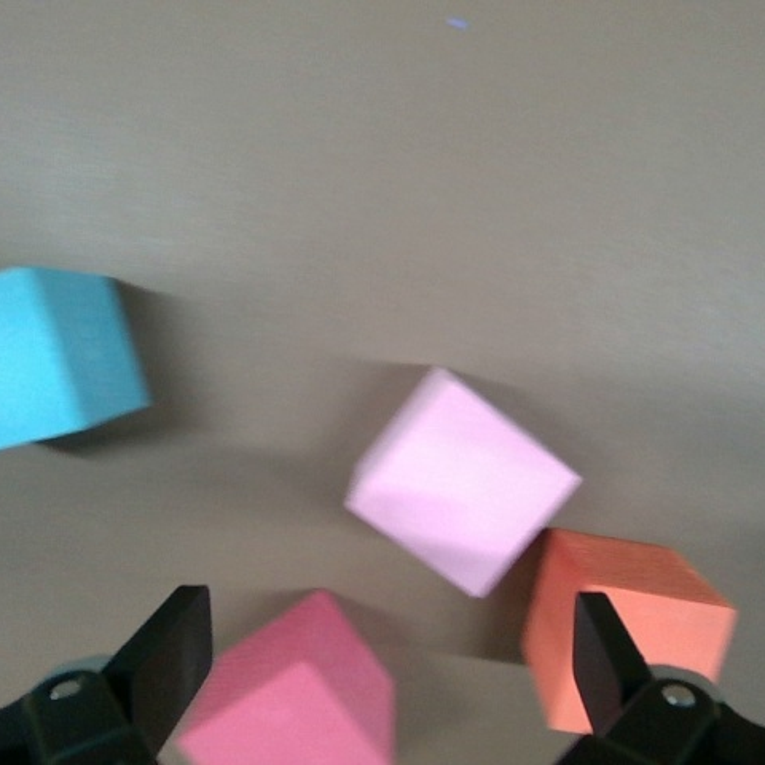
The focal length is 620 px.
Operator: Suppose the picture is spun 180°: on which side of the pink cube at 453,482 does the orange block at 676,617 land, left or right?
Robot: left
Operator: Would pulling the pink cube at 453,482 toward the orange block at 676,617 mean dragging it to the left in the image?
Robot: no
